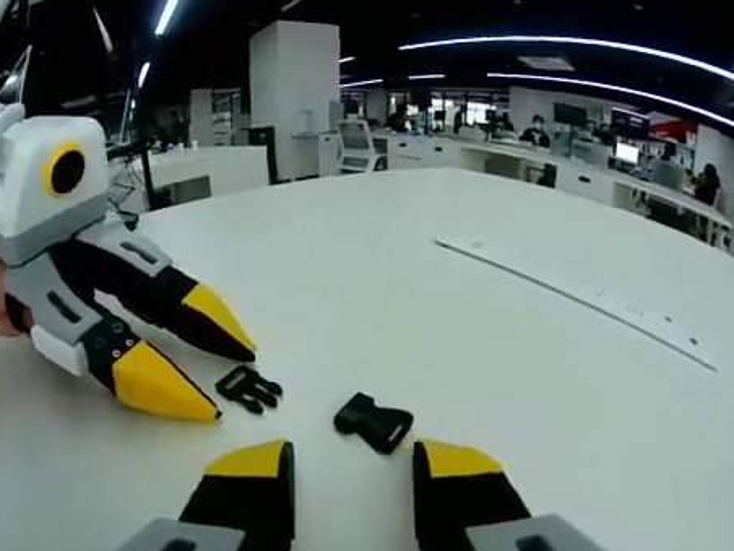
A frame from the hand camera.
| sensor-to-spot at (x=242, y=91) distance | 5.01 meters |
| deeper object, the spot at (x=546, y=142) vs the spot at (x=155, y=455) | the spot at (x=546, y=142) |
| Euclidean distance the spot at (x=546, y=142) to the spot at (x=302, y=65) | 3.98 meters |
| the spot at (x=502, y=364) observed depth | 0.17 meters |
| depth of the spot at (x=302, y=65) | 4.20 meters |
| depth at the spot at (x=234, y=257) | 0.31 meters |
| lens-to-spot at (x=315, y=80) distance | 4.40 meters |
